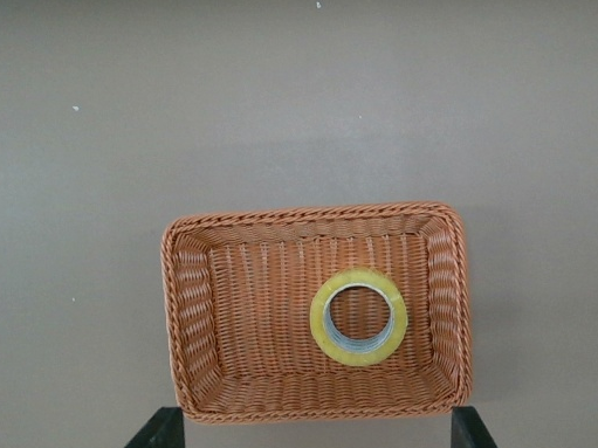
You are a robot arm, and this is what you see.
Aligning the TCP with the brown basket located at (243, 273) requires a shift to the left.
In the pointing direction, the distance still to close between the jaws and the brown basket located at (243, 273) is 40.3 centimeters.
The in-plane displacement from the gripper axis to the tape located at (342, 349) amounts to 0.3 centimeters right and 8.7 centimeters down.
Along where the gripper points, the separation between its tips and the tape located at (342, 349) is 35.0 centimeters.
